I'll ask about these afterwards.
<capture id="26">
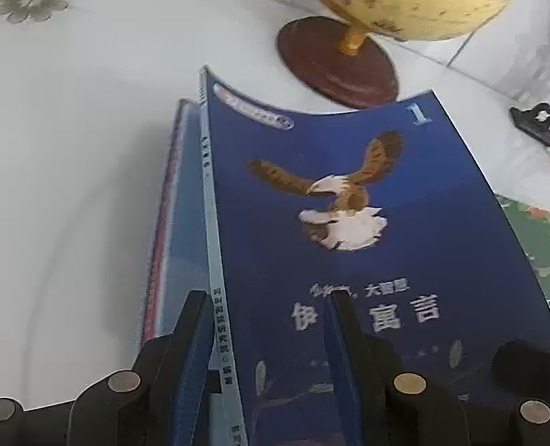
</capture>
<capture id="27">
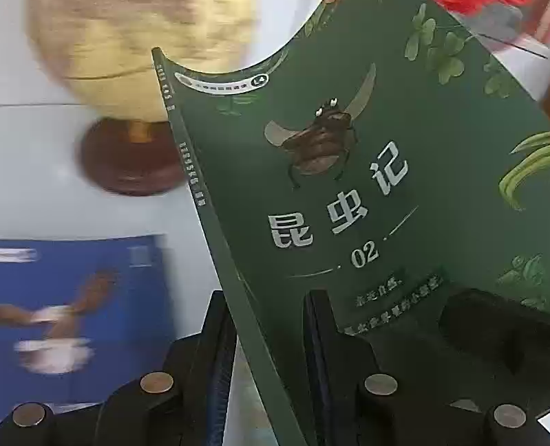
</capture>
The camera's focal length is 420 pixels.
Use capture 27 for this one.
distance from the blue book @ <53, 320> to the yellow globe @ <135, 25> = 8 inches
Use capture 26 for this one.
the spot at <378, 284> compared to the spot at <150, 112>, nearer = the spot at <378, 284>
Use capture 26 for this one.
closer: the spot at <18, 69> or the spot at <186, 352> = the spot at <186, 352>
